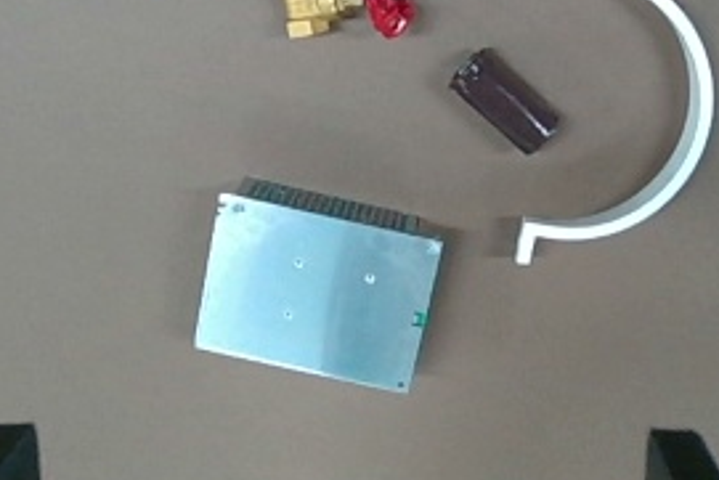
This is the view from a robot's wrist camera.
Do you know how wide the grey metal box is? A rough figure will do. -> 13 centimeters.
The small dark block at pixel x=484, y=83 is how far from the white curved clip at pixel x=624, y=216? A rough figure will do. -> 11 centimeters.
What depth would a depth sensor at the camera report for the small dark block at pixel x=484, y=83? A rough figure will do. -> 58 centimeters.
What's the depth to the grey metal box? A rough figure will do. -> 59 centimeters.
